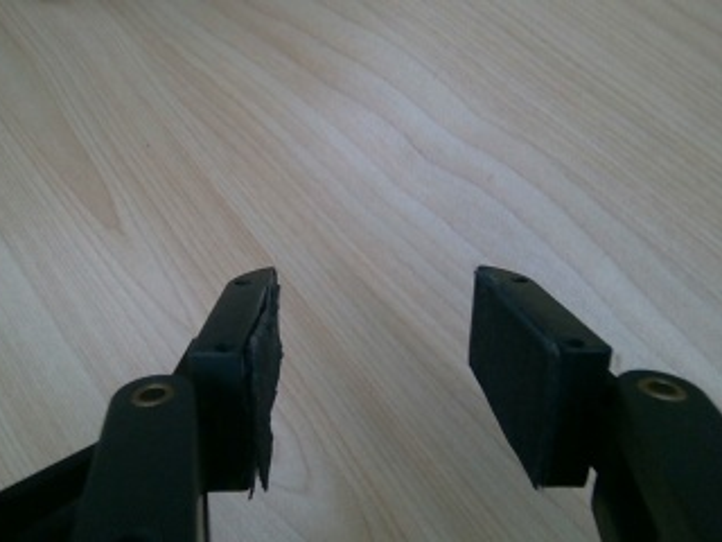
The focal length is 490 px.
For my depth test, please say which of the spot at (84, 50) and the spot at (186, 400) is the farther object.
the spot at (84, 50)
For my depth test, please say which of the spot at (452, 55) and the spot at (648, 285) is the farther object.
the spot at (452, 55)
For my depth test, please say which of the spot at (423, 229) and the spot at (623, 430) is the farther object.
the spot at (423, 229)
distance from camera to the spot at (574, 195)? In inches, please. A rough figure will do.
~7 inches
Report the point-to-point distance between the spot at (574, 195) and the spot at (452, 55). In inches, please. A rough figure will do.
~3 inches
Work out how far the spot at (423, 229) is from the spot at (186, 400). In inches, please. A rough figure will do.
~5 inches
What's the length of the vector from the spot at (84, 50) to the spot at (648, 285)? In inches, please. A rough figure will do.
~10 inches
